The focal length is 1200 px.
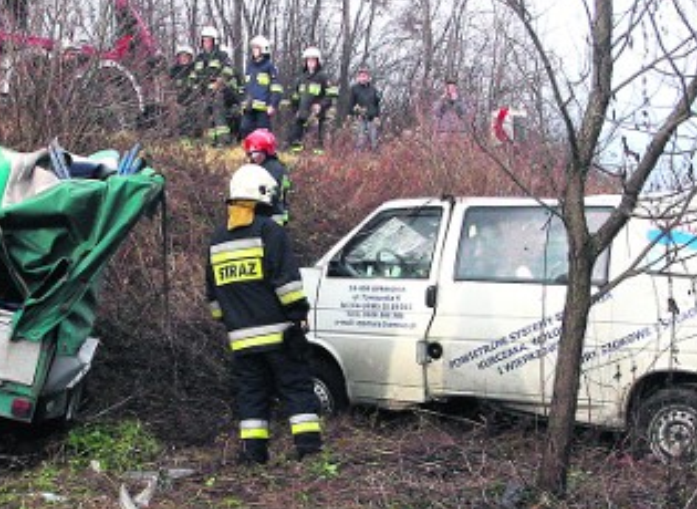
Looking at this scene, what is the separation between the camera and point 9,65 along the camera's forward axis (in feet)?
33.7

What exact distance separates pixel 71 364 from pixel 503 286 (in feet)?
8.91

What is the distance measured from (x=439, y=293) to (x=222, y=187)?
208 inches

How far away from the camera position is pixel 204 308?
10.0 metres

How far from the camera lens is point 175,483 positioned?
6653 mm

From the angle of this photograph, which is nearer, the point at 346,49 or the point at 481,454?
the point at 481,454

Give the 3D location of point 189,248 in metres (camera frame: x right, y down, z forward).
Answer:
(-1.57, -0.06, 11.76)

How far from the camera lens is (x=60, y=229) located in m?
7.09

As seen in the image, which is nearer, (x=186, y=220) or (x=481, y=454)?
(x=481, y=454)

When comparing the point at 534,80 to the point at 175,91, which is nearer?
the point at 534,80

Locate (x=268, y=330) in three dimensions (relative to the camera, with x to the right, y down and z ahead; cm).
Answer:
(-48, 46, 718)

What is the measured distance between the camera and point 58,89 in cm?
1039

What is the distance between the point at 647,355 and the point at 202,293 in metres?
4.55

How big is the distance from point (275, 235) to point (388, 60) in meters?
20.0

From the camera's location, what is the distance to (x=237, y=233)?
7246 millimetres

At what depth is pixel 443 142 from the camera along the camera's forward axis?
13.5 metres

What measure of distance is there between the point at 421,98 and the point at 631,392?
8.63 metres

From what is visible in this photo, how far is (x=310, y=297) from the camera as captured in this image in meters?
8.27

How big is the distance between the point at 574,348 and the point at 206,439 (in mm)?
2798

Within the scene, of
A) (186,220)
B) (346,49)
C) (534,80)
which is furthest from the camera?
(346,49)

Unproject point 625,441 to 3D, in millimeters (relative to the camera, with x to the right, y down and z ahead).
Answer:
(1615, 1103, 7207)

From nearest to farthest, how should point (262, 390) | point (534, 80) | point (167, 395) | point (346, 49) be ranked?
point (534, 80) → point (262, 390) → point (167, 395) → point (346, 49)

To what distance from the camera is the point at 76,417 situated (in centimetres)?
780
